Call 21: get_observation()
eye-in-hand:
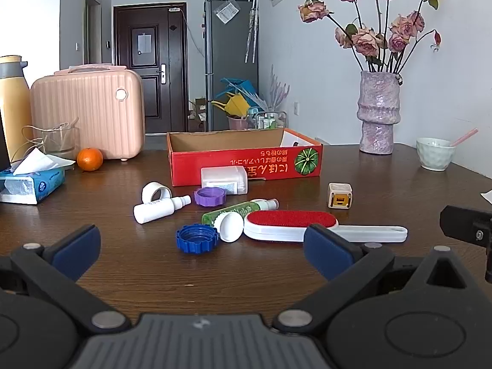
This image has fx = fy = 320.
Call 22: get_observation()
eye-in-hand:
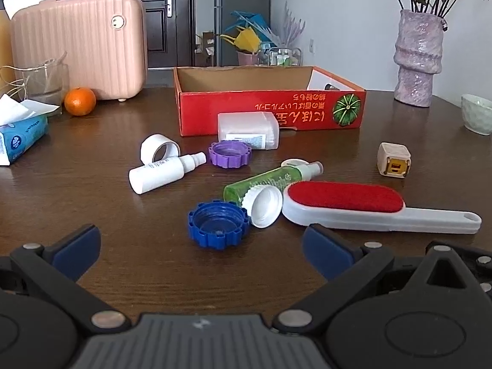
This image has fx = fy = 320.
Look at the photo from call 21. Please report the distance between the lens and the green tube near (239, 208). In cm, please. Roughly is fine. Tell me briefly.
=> About 45 centimetres.
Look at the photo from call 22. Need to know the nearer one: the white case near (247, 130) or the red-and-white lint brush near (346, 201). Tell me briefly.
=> It looks like the red-and-white lint brush is nearer.
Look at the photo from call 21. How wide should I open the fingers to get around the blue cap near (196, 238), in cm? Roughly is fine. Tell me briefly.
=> 5 centimetres or so.
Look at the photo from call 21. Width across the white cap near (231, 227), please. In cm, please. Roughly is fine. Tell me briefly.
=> roughly 4 centimetres
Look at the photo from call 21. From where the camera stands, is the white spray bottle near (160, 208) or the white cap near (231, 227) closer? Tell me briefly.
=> It's the white cap.
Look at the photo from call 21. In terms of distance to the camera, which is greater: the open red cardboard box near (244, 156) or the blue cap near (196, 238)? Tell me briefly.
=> Looks like the open red cardboard box.
